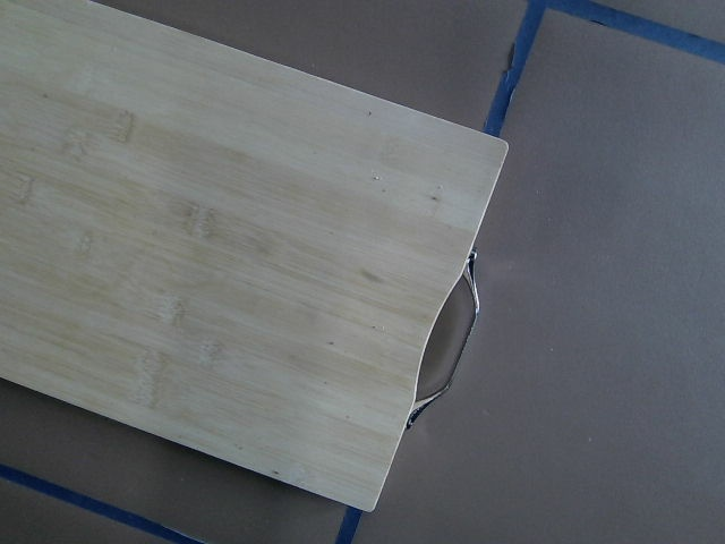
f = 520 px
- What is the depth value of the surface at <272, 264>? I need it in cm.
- 31.4 cm or so.
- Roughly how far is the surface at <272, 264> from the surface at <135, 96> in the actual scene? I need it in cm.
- Around 12.9 cm.
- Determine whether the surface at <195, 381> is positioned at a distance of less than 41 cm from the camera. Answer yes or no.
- yes
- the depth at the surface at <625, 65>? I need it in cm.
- The camera is 30.4 cm from the surface at <625, 65>.
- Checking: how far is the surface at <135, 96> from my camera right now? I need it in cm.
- About 31.2 cm.
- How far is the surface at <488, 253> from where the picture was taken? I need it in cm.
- About 31.8 cm.
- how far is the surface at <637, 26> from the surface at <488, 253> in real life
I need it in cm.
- Looks like 15.5 cm.
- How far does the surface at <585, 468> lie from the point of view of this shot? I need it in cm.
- Its depth is about 32.8 cm.
